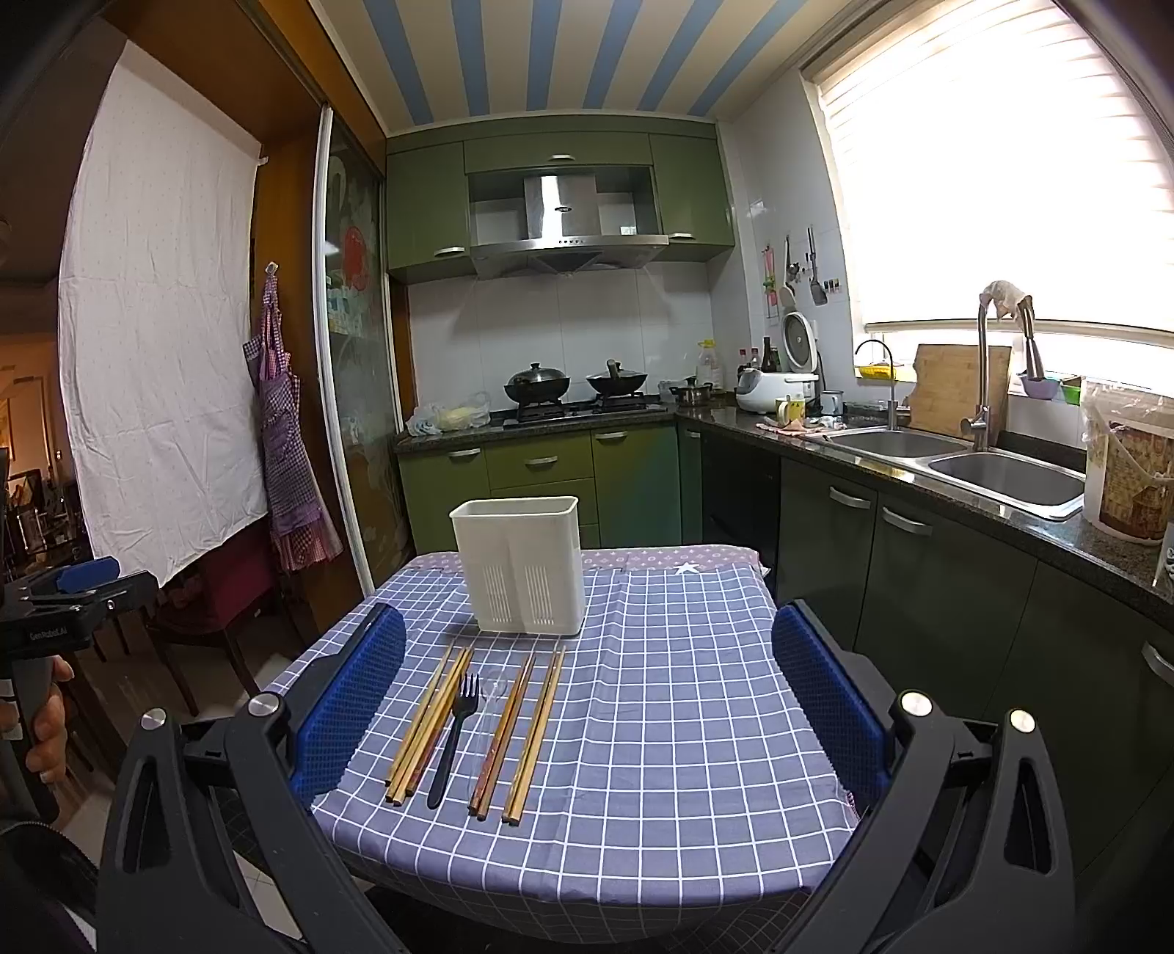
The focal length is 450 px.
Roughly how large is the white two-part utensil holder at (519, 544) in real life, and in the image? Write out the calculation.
True size: about 16.6 cm
Opposite edges: (513, 498), (523, 632)
Size in the image = sqrt((523 - 513)^2 + (632 - 498)^2) = 134 px
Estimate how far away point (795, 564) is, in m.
1.14
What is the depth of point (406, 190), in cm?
176.4
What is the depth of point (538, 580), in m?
0.51
